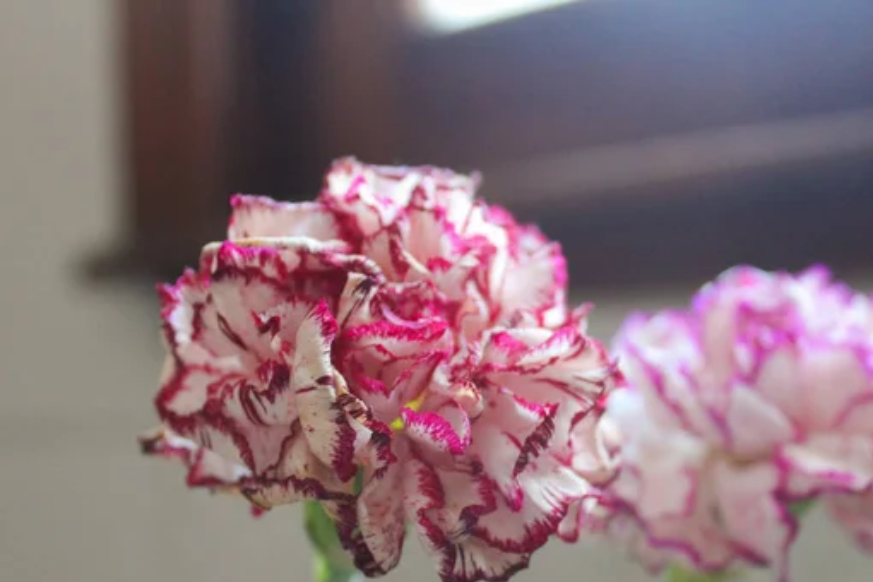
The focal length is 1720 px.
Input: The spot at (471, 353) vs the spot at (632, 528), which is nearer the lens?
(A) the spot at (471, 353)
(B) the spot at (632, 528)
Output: (A) the spot at (471, 353)
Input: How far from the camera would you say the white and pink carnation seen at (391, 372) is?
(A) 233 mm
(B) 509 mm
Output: (A) 233 mm
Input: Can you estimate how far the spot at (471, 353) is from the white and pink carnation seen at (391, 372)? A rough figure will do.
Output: 11 mm.
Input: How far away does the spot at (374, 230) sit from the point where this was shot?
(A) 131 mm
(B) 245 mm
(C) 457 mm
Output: (B) 245 mm
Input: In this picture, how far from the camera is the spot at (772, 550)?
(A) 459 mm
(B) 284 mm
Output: (B) 284 mm
